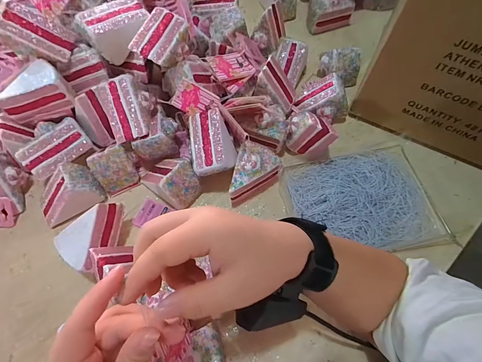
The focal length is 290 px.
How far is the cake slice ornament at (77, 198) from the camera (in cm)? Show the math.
Endpoints: (43, 214), (100, 184)
True size ≈ 9.3 cm
Size in the image = √((100 - 43)² + (214 - 184)²) = 64 px
Distance = focal length × true size / size in the image = 290 × 9.3 / 64 = 42.1 cm
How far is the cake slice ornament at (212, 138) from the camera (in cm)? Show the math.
Endpoints: (199, 112), (219, 172)
True size ≈ 9.4 cm
Size in the image = √((219 - 199)² + (172 - 112)²) = 63 px
Distance = focal length × true size / size in the image = 290 × 9.4 / 63 = 43.3 cm
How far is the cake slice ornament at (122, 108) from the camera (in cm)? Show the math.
Endpoints: (115, 77), (140, 138)
True size ≈ 9.4 cm
Size in the image = √((140 - 115)² + (138 - 77)²) = 66 px
Distance = focal length × true size / size in the image = 290 × 9.4 / 66 = 41.3 cm
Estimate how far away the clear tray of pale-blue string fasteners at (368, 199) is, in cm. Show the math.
Endpoints: (283, 169), (455, 242)
True size ≈ 28.3 cm
Size in the image = √((455 - 283)² + (242 - 169)²) = 187 px
Distance = focal length × true size / size in the image = 290 × 28.3 / 187 = 43.9 cm
